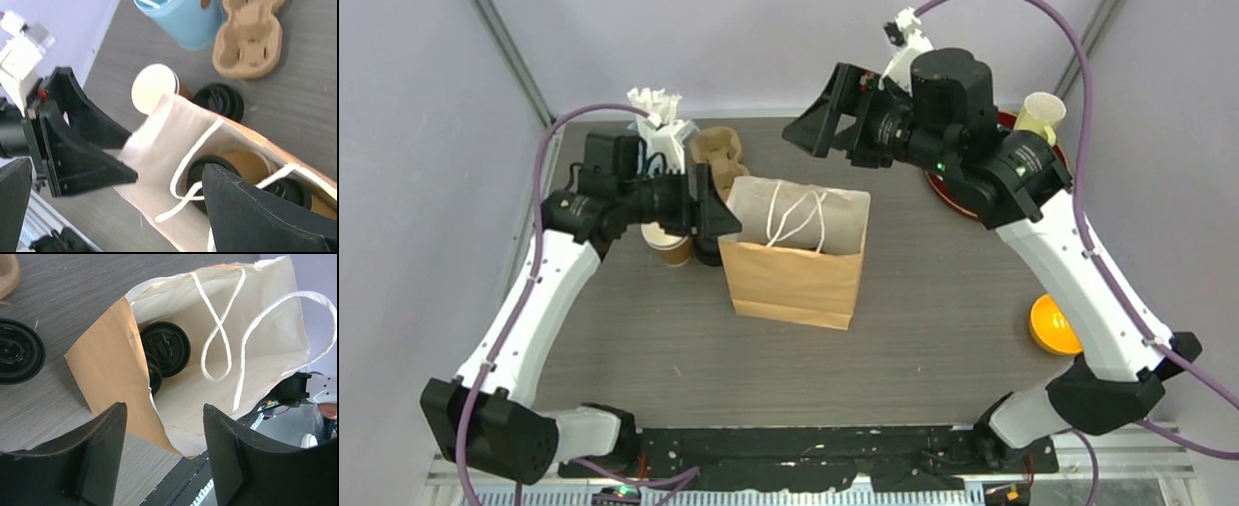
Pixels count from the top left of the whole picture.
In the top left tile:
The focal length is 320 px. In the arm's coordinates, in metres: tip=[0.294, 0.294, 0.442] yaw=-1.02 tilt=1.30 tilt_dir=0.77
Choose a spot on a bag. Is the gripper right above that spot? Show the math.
Bag: at (162, 150)
Where the gripper would land: (297, 224)
Gap right in the picture ≈ -0.089 m
Gap up in the picture ≈ 0.073 m
Picture right, in the arm's axes = (cos(yaw), sin(yaw)) = (cos(-1.02), sin(-1.02)) = (0.523, -0.852)
Picture up, in the arm's axes = (-sin(yaw), cos(yaw)) = (0.852, 0.523)
Move = gap right × picture right + gap up × picture up = -0.089 × (0.523, -0.852) + 0.073 × (0.852, 0.523) = (0.016, 0.114) m
New position = tip + move = (0.294, 0.294) + (0.016, 0.114) = (0.310, 0.408) m
Distance to move = √(0.016² + 0.114²) = 0.115 m
Lined up (within 0.02 m)? 0.115 ≥ 0.02, so no
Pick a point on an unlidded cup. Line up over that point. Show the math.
Unlidded cup: at (151, 88)
Where the gripper would land: (297, 224)
Gap right in the picture ≈ -0.172 m
Gap up in the picture ≈ 0.229 m
Picture right, in the arm's axes = (cos(yaw), sin(yaw)) = (cos(-1.02), sin(-1.02)) = (0.523, -0.852)
Picture up, in the arm's axes = (-sin(yaw), cos(yaw)) = (0.852, 0.523)
Move = gap right × picture right + gap up × picture up = -0.172 × (0.523, -0.852) + 0.229 × (0.852, 0.523) = (0.105, 0.266) m
New position = tip + move = (0.294, 0.294) + (0.105, 0.266) = (0.399, 0.560) m
Distance to move = √(0.105² + 0.266²) = 0.286 m
Lined up before moving (within 0.02 m)? 0.286 ≥ 0.02, so no
